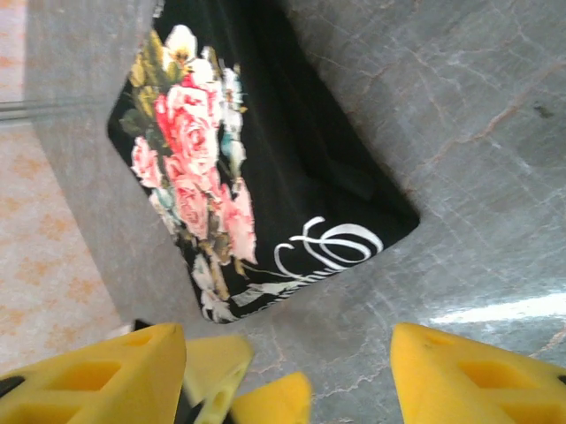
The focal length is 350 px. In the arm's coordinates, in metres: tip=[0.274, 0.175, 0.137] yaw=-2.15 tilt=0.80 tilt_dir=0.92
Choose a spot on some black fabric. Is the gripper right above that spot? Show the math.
Black fabric: pixel (307, 168)
Where the gripper would land: (459, 214)
Error right in the image ≈ -0.054 m
Error up in the image ≈ 0.023 m
Image right, in the arm's axes = (cos(yaw), sin(yaw)) = (cos(-2.15), sin(-2.15)) = (-0.547, -0.837)
Image up, in the arm's axes = (-sin(yaw), cos(yaw)) = (0.837, -0.547)
Move = error right * image right + error up * image up = -0.054 * (-0.547, -0.837) + 0.023 * (0.837, -0.547) = (0.049, 0.033) m
Goal = tip + move = (0.274, 0.175) + (0.049, 0.033) = (0.323, 0.208) m
Distance to move = sqrt(0.049^2 + 0.033^2) = 0.059 m
Lined up (within 0.02 m)? 0.059 >= 0.02, so no
